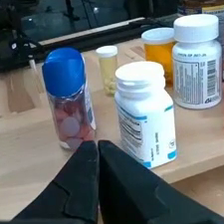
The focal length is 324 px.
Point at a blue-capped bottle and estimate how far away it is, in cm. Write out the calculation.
Pixel: (66, 99)
Edges: (49, 102), (90, 95)
Size in pixels = √((90 - 49)² + (102 - 95)²) = 42 px
True size ≈ 4.0 cm
Distance = focal length × true size / size in pixels = 324 × 4.0 / 42 = 30.9 cm
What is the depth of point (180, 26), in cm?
32.8
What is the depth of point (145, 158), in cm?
27.5
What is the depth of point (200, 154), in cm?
28.5
